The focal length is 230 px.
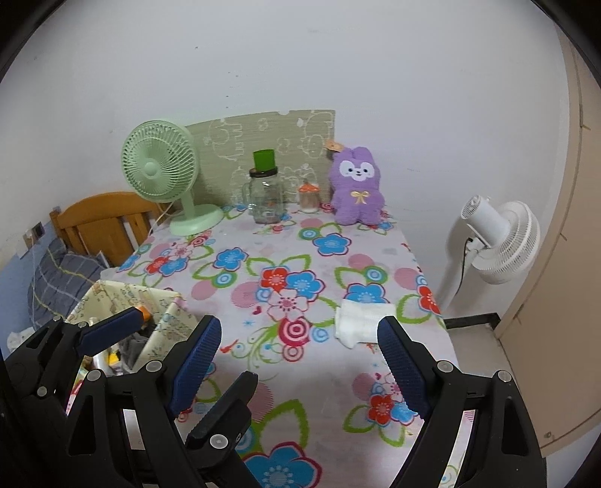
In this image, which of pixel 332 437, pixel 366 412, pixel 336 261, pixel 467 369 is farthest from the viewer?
pixel 467 369

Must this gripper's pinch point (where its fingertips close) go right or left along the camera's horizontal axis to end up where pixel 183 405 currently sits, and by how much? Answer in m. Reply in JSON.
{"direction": "left", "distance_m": 0.043}

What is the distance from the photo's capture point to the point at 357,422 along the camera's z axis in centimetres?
20.8

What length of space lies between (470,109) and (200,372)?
851mm

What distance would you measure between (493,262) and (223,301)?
715 mm

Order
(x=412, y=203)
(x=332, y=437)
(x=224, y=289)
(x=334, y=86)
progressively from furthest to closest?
(x=412, y=203)
(x=334, y=86)
(x=224, y=289)
(x=332, y=437)

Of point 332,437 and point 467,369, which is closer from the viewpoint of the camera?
point 332,437

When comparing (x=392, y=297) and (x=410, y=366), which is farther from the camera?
(x=392, y=297)

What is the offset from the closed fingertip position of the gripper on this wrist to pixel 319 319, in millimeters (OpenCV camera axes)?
(31, 57, 211)

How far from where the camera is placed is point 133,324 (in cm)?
12.8

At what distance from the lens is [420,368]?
6.5 cm

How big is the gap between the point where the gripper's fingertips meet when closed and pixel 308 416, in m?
0.173

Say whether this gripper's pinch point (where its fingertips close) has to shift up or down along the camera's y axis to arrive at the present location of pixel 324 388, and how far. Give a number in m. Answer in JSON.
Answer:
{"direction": "down", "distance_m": 0.124}

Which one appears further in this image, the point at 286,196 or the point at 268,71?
the point at 286,196

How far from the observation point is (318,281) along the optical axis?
41.0 cm

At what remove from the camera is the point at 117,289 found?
275 mm

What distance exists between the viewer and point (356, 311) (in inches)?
12.37

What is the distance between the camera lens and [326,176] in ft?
2.143

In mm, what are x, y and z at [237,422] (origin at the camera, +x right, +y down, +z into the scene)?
(-26, 70, 78)

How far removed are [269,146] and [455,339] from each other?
4.250 feet

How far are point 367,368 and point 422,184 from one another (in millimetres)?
603

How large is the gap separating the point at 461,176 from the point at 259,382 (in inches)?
31.39

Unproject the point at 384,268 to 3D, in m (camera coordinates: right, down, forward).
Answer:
(0.167, 0.022, 0.426)

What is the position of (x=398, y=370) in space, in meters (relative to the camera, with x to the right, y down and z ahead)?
(0.039, 0.045, 0.077)

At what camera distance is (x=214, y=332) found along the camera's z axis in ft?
0.340

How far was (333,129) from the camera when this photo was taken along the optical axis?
0.570 metres

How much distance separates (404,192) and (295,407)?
0.665m
